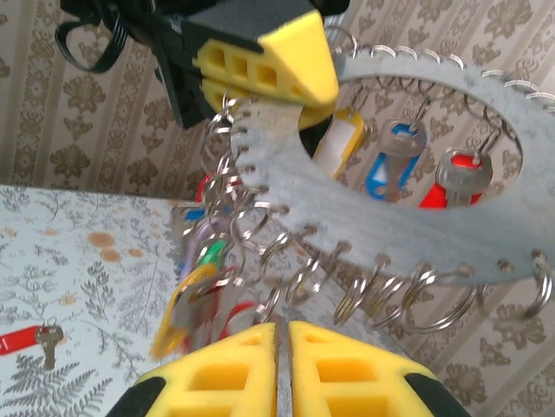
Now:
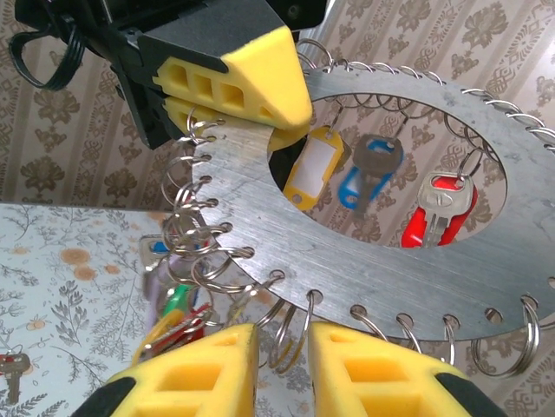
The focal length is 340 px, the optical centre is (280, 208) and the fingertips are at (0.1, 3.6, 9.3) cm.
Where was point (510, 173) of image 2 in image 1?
[526, 146]
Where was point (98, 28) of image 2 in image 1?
[142, 14]
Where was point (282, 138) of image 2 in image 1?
[310, 116]
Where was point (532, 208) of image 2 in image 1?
[546, 177]
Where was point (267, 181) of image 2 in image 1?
[299, 150]
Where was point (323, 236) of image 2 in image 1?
[350, 198]
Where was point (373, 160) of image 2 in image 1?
[397, 143]
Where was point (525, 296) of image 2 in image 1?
[535, 250]
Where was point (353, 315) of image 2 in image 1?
[377, 263]
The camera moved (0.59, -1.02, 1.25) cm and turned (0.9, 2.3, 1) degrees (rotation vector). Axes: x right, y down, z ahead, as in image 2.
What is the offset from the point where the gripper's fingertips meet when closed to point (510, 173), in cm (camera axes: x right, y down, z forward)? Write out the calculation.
Same point in image 1: (526, 146)
Lens distortion: small
Without the rotation = (526, 146) rotated by (-0.9, -2.3, -1) degrees = (504, 149)
Shift in y = 149 - 173 = -24 px
Pixels from centre = 149 - 208 = -59 px
Depth = (focal length · move down - pixels from centre · move ahead) / shift = (340 · (-1.02) - (-59) · 1.25) / (-24) = (-346.8 - (-73.75)) / (-24) = -273.05 / (-24) = 11.4 cm
Right of the camera ≈ 7.9 cm
Down from the camera ≈ -1.2 cm
Offset = (right, down, depth) - fingertips = (7.9, -1.2, 11.4) - (0.1, 3.6, 9.3) = (7.8, -4.8, 2.1) cm
If I closed now, would that point be between the fingertips? no
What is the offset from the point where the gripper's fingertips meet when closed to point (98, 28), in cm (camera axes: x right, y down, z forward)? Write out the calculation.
Same point in image 1: (142, 14)
Lens distortion: small
Without the rotation = (142, 14) rotated by (-0.9, -2.3, -1) degrees = (124, 20)
Shift in x = 124 - 98 = 26 px
Pixels from centre = 124 - 280 = -156 px
Depth = (focal length · move right - pixels from centre · move ahead) / shift = (340 · 0.59 - (-156) · 1.25) / 26 = (200.6 - (-195)) / 26 = 395.6 / 26 = 15.2 cm
Right of the camera ≈ -8.2 cm
Down from the camera ≈ -8.2 cm
Offset = (right, down, depth) - fingertips = (-8.2, -8.2, 15.2) - (0.1, 3.6, 9.3) = (-8.3, -11.8, 5.9) cm
If I closed now, would that point be between the fingertips? no
